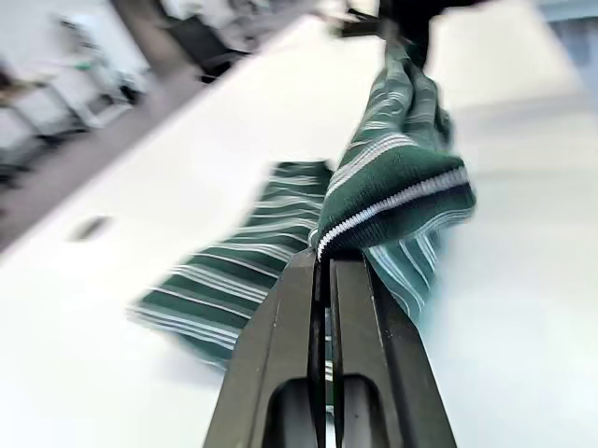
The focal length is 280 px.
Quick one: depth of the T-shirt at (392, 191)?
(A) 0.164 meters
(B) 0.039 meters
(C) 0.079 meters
(C)
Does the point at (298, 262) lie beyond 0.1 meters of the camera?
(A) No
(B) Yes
(A)
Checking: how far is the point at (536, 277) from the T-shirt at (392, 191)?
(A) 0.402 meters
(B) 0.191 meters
(B)
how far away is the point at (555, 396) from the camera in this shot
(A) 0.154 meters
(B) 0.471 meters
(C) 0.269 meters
(A)
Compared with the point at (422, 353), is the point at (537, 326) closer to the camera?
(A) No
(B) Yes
(A)
